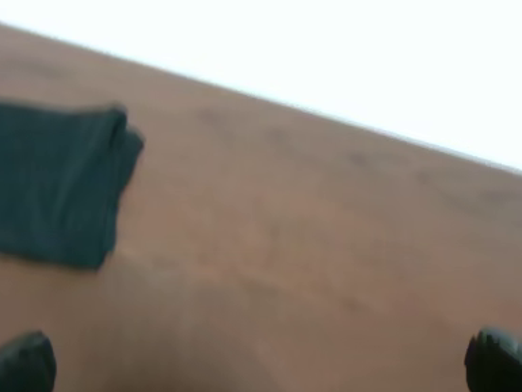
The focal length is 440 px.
What distance lies between the fabric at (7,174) and the tips of the gripper? Tell me briefly.
Answer: About 0.311 metres straight-line.
